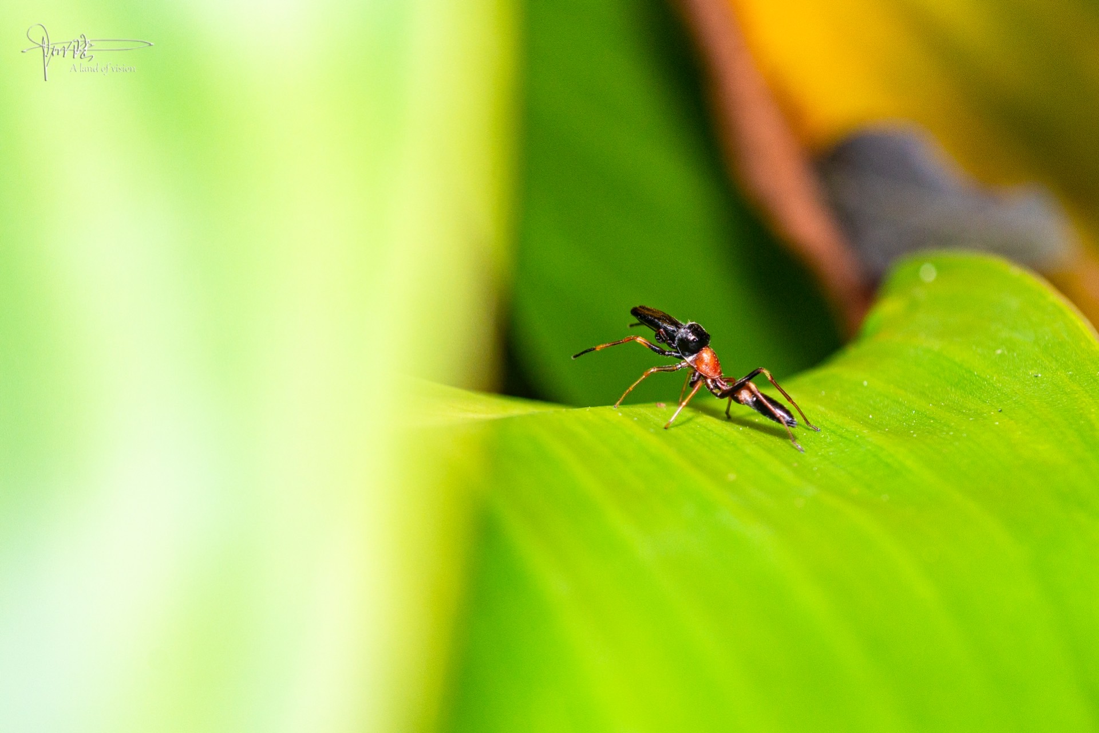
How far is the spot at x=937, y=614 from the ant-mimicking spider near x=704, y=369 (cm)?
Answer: I get 2.2 cm.
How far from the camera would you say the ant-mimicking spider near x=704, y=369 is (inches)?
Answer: It's 1.9 in away.
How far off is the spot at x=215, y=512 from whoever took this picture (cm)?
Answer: The camera is 2.3 cm from the spot at x=215, y=512.
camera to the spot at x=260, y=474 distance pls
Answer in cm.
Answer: The spot at x=260, y=474 sits about 2.3 cm away.
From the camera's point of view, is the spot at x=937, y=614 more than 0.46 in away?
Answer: Yes
